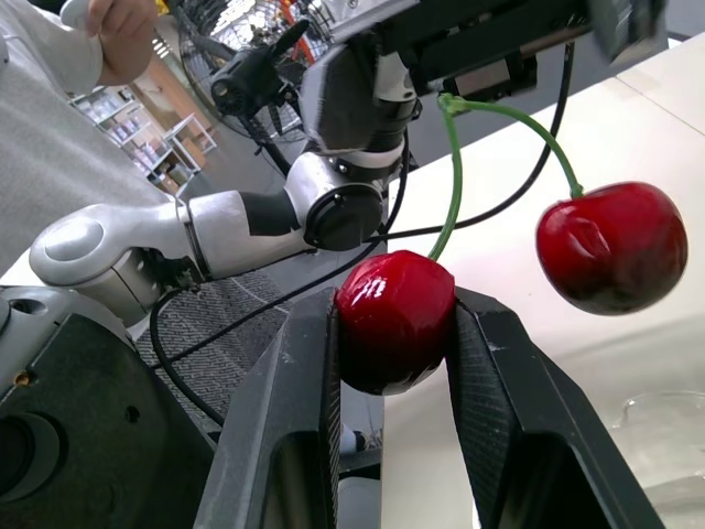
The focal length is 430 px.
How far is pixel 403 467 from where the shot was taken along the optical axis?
35.7 centimetres

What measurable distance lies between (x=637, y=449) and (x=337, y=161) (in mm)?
277

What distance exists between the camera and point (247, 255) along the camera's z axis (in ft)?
1.074

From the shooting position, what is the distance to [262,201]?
1.101ft

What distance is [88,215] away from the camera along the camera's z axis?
0.973 feet

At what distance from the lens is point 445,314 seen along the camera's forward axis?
0.276 feet

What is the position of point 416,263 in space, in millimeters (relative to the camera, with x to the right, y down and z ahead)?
(13, 0, 87)

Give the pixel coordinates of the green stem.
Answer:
(455, 176)

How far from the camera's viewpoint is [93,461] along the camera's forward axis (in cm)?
22.9

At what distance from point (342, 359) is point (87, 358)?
0.223m

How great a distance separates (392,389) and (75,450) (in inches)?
8.45

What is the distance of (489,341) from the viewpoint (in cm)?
7.0

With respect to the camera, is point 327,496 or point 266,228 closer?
point 327,496

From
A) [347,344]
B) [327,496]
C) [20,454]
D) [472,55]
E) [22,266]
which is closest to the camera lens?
[327,496]

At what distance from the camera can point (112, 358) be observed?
0.858ft

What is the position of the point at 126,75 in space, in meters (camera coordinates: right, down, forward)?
(-0.343, -0.290, 0.649)

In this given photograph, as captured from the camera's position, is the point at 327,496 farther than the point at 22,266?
No

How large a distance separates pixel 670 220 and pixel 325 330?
0.086 m
